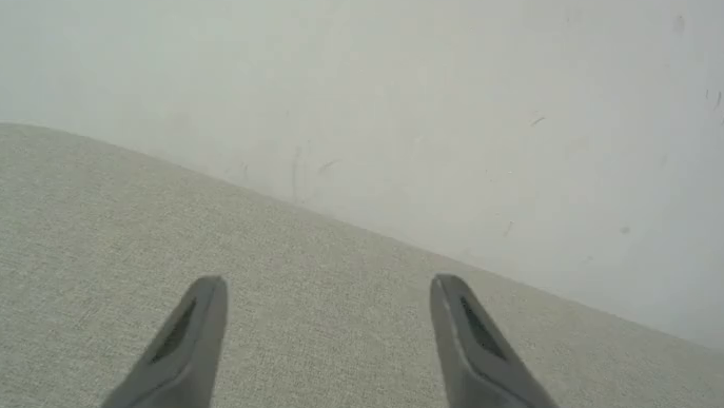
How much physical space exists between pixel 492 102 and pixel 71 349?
1.526 feet

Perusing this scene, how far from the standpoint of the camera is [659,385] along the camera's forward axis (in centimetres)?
37.7

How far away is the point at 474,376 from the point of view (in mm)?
78

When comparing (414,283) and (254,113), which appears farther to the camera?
(254,113)

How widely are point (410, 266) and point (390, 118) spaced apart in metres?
0.22

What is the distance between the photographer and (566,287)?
65.2 cm

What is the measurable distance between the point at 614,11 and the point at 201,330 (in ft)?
1.82

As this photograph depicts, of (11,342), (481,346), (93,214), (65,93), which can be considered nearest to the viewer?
(481,346)

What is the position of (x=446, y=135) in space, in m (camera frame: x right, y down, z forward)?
(0.093, -0.076, 0.588)

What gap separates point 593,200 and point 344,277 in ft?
1.20

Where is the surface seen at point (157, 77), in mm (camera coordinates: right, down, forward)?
(-236, -146, 594)

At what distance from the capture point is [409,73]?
563mm

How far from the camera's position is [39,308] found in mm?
258

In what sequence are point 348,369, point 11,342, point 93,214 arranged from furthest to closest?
point 93,214, point 348,369, point 11,342

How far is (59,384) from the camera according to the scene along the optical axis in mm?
222

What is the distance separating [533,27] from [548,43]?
0.074 ft

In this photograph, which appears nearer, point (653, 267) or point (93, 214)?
point (93, 214)

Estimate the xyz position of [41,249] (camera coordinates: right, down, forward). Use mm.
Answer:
(-191, 27, 300)

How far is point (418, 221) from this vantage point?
635 mm

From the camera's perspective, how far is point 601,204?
1.982 feet

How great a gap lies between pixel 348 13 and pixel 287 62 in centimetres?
8.5

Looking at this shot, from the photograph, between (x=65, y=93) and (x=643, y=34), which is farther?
(x=65, y=93)

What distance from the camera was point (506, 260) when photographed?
0.65m
